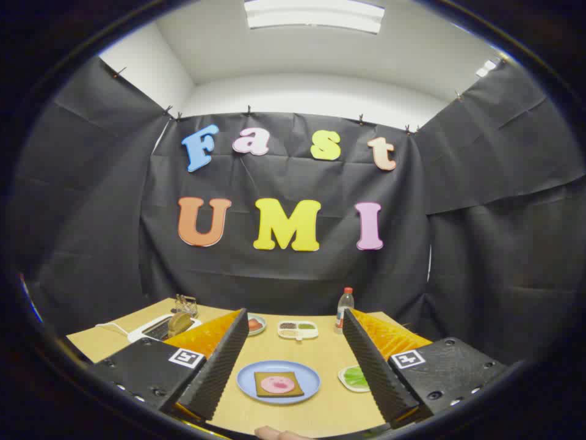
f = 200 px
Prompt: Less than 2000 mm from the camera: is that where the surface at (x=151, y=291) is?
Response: Yes.

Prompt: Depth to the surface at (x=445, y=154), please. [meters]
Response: 0.864 m.

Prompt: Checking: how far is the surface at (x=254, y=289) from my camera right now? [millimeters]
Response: 970 mm.

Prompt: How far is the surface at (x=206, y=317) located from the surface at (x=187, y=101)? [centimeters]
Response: 189.5 cm.

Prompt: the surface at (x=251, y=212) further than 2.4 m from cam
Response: No.

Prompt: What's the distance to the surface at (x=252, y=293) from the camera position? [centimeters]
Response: 96.3 cm.

